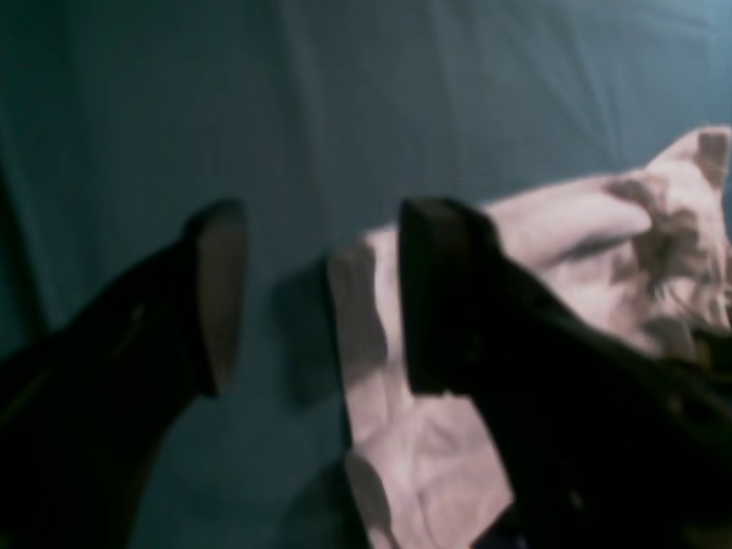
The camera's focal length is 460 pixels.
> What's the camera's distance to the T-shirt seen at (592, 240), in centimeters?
43.0 centimeters
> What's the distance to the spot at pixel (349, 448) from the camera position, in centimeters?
26.8 centimeters
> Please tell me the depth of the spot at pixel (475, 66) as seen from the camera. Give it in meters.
0.362 meters
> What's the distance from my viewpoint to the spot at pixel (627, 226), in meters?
0.460 meters
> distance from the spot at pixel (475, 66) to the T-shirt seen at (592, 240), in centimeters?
19.0 centimeters
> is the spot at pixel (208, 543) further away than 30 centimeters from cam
Nope
